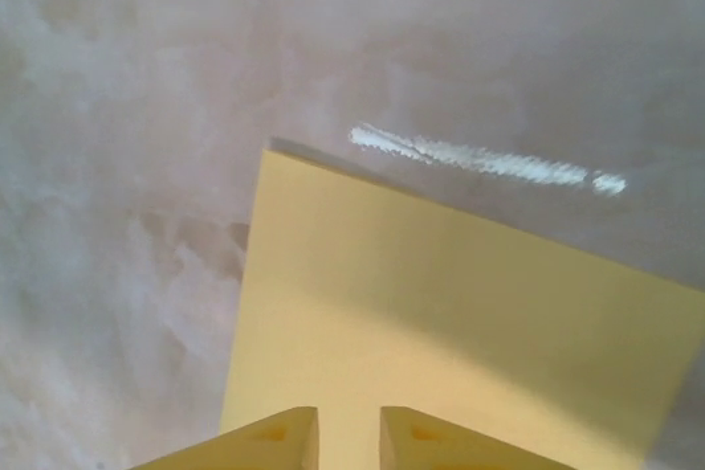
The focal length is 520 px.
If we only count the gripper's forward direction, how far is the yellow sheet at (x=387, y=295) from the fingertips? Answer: Approx. 29 mm.
